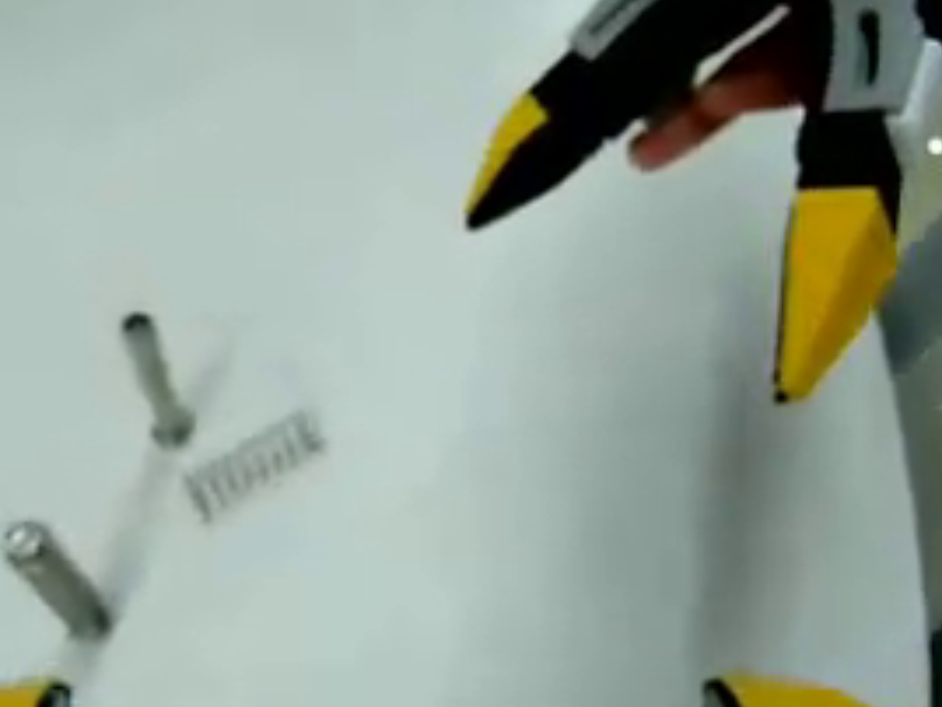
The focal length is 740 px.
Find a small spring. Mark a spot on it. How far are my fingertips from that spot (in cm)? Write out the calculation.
Where the fingertips would meet: pixel (396, 689), depth ≈ 11.6 cm
Small spring: pixel (288, 446), depth ≈ 26.7 cm
Forward = object depth − fingertip depth = 26.7 − 11.6 = 15.1 cm
Right of the fingertips ≈ -3.5 cm
Down from the fingertips ≈ -2.1 cm
Straight-line distance = √(forward² + right² + down²) = √(15.1² + (-3.5)² + (-2.1)²) = 15.6 cm
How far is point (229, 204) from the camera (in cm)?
37.2
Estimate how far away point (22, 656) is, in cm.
20.8
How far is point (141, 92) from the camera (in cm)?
46.9
